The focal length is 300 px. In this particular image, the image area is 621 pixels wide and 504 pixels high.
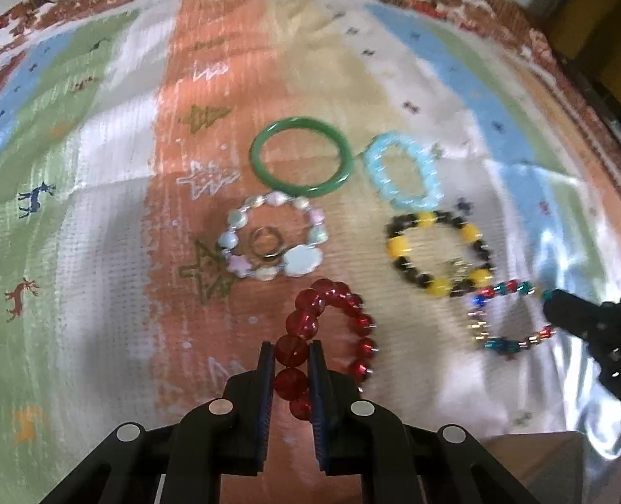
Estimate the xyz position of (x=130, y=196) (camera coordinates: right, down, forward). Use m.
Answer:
(-0.119, -0.040, 0.173)

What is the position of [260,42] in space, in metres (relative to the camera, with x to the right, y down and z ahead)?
(-0.052, -0.242, 0.278)

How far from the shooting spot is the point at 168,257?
0.161 m

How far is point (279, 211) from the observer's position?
0.190 m

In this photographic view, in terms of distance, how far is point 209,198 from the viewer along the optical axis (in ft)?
0.605

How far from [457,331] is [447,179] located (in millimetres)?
126

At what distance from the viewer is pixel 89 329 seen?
131mm

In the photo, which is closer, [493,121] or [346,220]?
[346,220]

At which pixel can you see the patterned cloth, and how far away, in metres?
(56,162), 0.169 metres

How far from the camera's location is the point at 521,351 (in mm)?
179

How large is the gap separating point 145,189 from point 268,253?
0.317 feet

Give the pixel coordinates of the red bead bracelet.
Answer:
(324, 335)

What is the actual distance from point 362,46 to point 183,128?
0.253m

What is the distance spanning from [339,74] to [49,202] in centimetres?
28.6

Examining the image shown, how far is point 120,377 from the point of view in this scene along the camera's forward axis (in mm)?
124

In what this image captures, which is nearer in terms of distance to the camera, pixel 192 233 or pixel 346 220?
pixel 192 233

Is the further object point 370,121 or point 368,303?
point 370,121

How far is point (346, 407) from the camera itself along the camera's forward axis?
0.075m

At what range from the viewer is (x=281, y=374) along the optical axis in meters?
0.113
